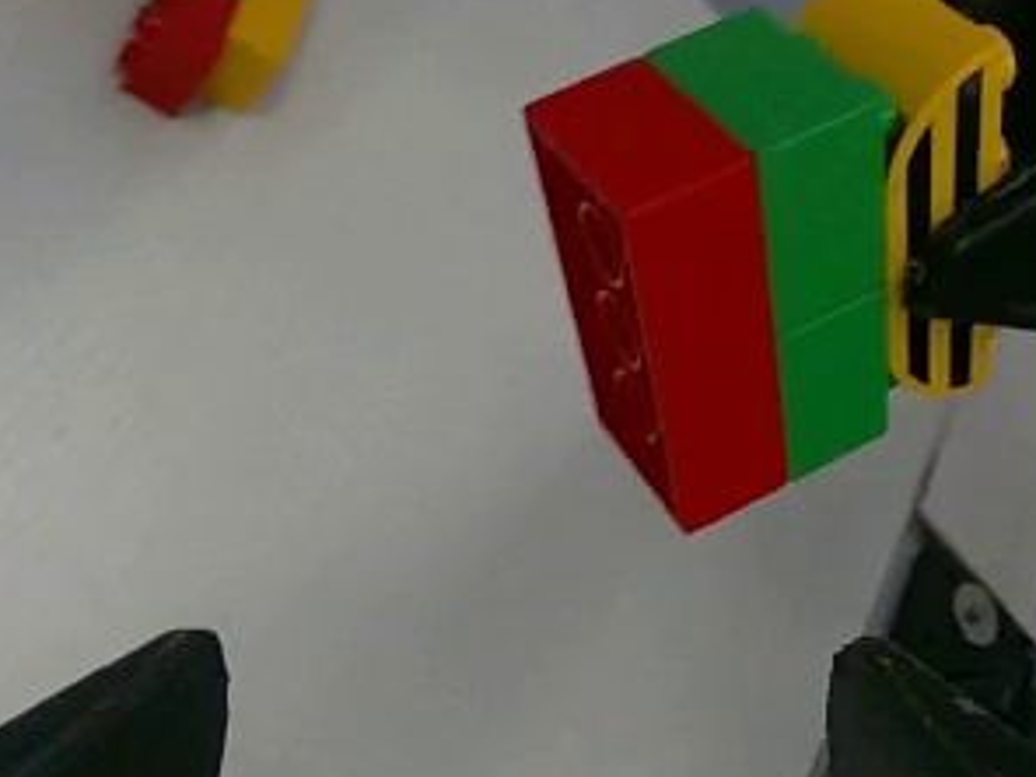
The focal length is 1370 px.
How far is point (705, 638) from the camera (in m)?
0.516
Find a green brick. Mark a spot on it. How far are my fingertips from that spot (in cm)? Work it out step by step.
Where the fingertips would meet: pixel (516, 664), depth ≈ 14.9 cm
Green brick: pixel (810, 120), depth ≈ 17.2 cm
Forward = object depth − fingertip depth = 17.2 − 14.9 = 2.3 cm
Right of the fingertips ≈ 3.6 cm
Down from the fingertips ≈ -6.6 cm
Straight-line distance = √(forward² + right² + down²) = √(2.3² + 3.6² + (-6.6)²) = 7.9 cm
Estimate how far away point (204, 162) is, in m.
0.437
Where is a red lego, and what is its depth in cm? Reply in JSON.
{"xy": [645, 187], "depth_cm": 16.9}
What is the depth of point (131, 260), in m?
0.410
